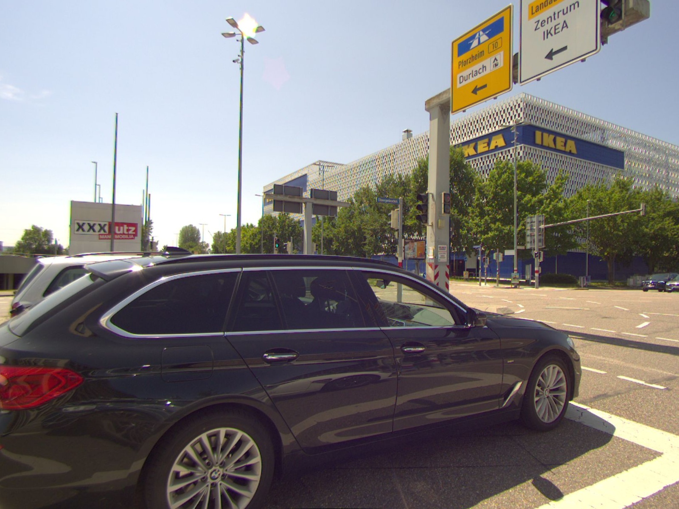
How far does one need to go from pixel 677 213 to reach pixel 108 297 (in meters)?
72.9

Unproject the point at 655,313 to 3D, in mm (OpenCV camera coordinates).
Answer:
(9389, 1680, 12475)

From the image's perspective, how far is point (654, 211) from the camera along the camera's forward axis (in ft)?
182

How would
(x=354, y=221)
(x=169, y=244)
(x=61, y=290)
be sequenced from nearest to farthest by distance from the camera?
(x=61, y=290), (x=169, y=244), (x=354, y=221)

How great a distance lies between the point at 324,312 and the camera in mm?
4146

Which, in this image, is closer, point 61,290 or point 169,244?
point 61,290

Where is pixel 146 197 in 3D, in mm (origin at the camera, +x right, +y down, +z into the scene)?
(-24101, -6757, 51887)

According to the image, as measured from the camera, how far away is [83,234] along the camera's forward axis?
3239 centimetres

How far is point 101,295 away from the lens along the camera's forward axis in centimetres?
201

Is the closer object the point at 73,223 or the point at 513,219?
the point at 73,223

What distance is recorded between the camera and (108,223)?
1108 inches

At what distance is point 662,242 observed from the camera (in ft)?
194

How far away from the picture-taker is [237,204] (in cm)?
2316

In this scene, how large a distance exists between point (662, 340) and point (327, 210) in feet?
76.2

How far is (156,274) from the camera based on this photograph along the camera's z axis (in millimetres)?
2267

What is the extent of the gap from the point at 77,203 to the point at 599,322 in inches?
1378

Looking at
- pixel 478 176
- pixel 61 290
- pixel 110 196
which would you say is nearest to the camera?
pixel 61 290

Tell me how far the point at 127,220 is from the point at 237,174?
51.2 ft

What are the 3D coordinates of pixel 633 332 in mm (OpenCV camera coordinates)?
(6160, 1573, 8790)

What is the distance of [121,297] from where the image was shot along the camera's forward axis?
83.4 inches

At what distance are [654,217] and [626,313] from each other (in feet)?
162

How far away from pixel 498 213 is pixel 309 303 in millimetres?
55583
